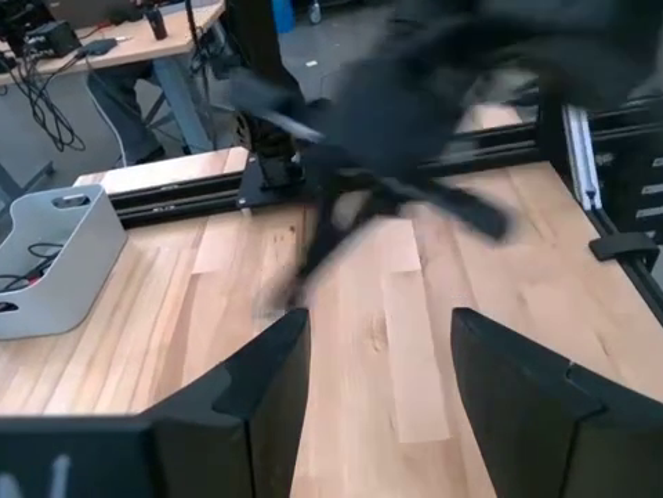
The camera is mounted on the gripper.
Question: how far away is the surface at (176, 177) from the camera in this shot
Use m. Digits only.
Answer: 0.737

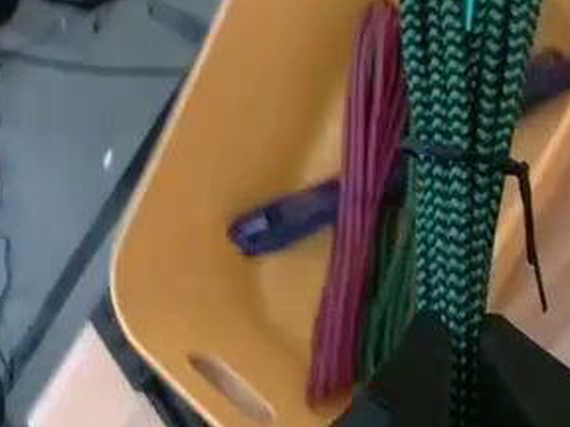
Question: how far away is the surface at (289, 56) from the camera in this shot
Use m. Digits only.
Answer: 0.287

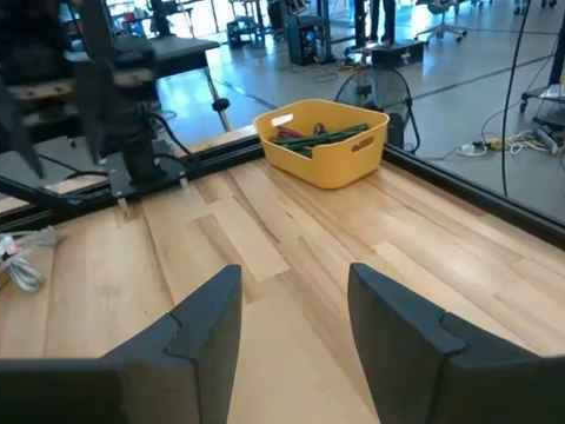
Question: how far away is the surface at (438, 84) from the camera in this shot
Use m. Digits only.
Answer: 3.565

